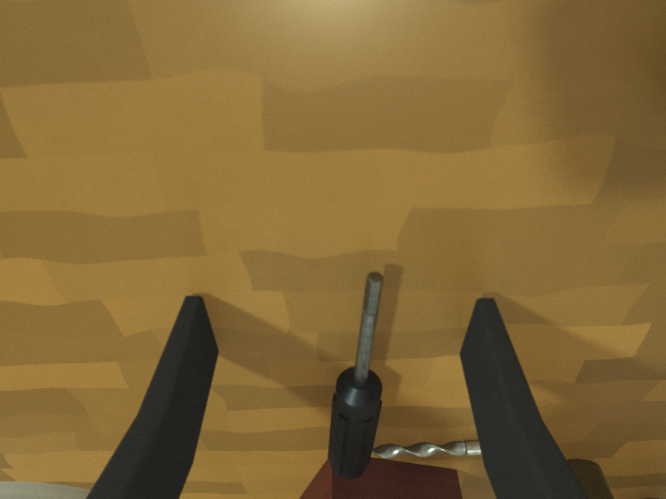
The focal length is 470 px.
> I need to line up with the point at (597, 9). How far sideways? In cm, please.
Right by 3.7 centimeters
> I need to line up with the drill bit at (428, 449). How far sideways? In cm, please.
Right by 3.0 centimeters
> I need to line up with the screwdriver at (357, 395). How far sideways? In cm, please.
Right by 0.5 centimeters
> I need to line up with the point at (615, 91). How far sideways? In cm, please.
Right by 4.5 centimeters
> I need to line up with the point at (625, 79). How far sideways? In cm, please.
Right by 4.6 centimeters
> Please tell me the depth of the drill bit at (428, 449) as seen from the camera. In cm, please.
15.4 centimeters
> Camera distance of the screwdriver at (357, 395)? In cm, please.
11.7 centimeters
